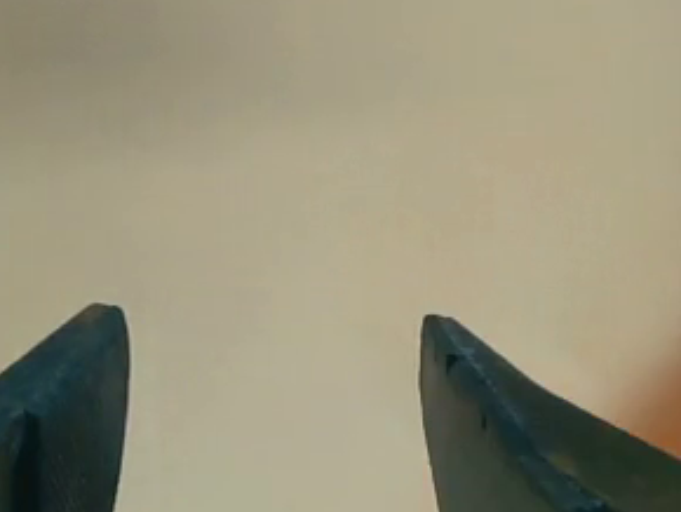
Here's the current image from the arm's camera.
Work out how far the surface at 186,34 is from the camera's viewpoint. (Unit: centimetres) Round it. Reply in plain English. The surface at 186,34 is at a depth of 21 centimetres.
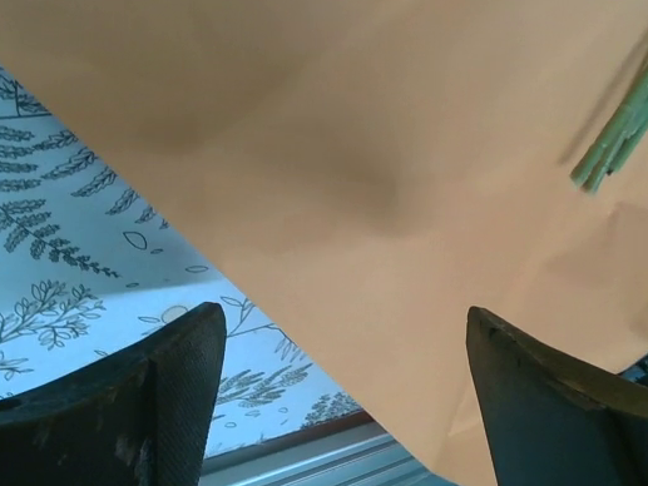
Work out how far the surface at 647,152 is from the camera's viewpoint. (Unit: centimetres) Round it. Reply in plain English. The surface at 647,152 is at a depth of 24 centimetres.
